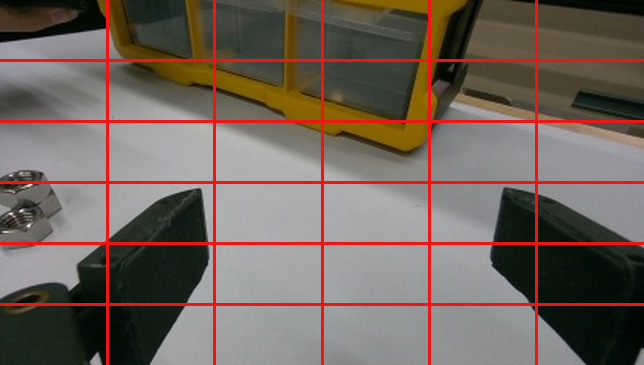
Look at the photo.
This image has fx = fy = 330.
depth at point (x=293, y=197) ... 224 mm
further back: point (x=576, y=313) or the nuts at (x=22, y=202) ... the nuts at (x=22, y=202)
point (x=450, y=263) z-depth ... 184 mm
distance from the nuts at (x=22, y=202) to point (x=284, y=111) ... 199 mm
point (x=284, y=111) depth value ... 310 mm
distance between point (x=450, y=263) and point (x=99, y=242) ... 193 mm
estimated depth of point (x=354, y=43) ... 260 mm
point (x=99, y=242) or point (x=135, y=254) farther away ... point (x=99, y=242)
